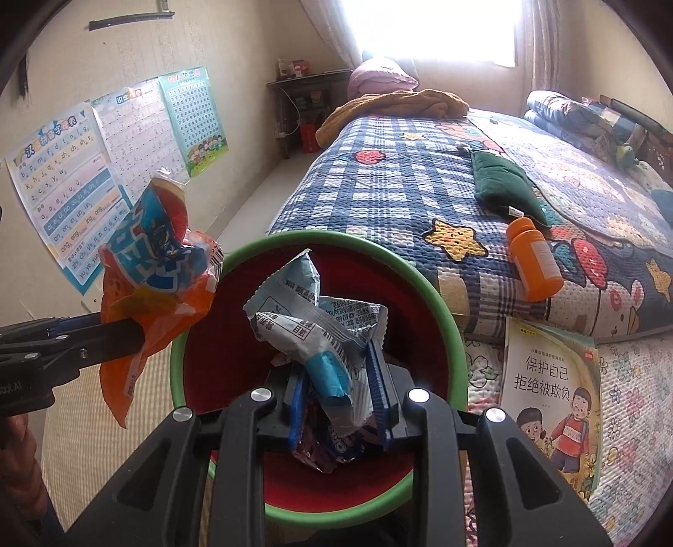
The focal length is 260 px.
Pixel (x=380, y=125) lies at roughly 0.852m from the camera.
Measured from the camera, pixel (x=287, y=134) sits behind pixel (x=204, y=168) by 0.762m.
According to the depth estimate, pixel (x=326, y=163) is 0.581m from the camera.
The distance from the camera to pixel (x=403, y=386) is 0.085m.
